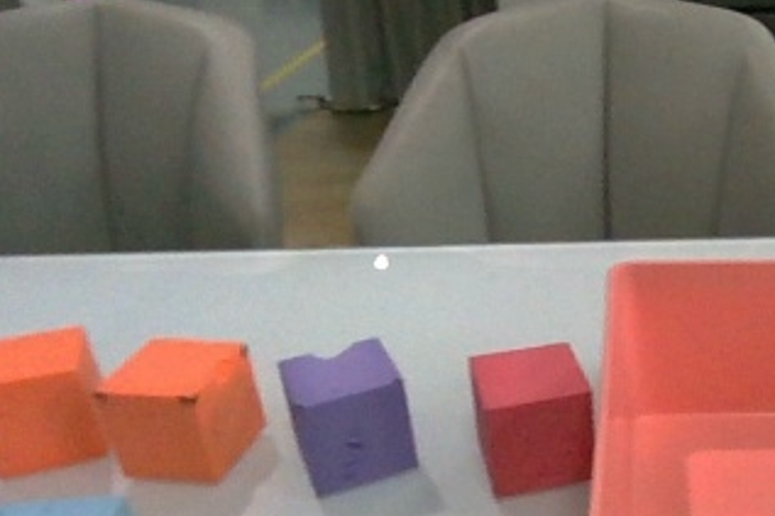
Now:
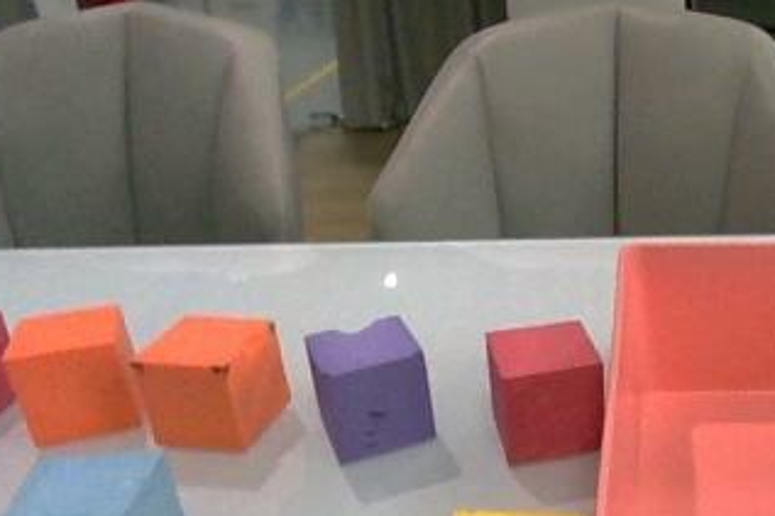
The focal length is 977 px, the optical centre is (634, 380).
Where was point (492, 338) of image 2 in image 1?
[476, 363]
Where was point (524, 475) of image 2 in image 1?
[511, 508]
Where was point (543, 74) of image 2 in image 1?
[531, 68]
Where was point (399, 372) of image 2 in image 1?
[378, 402]
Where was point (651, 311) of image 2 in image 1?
[643, 332]
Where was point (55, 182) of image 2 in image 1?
[25, 182]
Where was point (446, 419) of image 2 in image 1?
[428, 446]
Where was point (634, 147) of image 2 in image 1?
[625, 143]
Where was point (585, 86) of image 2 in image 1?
[574, 80]
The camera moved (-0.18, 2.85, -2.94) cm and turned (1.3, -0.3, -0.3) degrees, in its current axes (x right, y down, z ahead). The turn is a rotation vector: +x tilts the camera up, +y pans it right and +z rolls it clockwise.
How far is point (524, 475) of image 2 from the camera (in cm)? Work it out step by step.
Match in image 1: (511, 508)
Lens distortion: small
With the camera's turn undone = (511, 508) rotated by (-1.3, 0.3, 0.3) degrees = (515, 530)
Parallax in y = 530 − 475 = 55 px
Pixels from centre = 530 − 380 = 150 px
Depth = (focal length × move down − pixels from centre × move ahead) ÷ parallax = (977 × 2.85 − 150 × (-2.94)) ÷ 55 = (2784.45 − (-441)) ÷ 55 = 3225.45 ÷ 55 = 58.6 cm
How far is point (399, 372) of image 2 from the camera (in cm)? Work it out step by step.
Match in image 1: (378, 402)
Lens distortion: small
With the camera's turn undone = (378, 402) rotated by (-1.3, 0.3, 0.3) degrees = (383, 423)
Parallax in y = 423 − 372 = 51 px
Pixels from centre = 423 − 380 = 43 px
Depth = (focal length × move down − pixels from centre × move ahead) ÷ parallax = (977 × 2.85 − 43 × (-2.94)) ÷ 51 = (2784.45 − (-126.42)) ÷ 51 = 2910.87 ÷ 51 = 57.1 cm
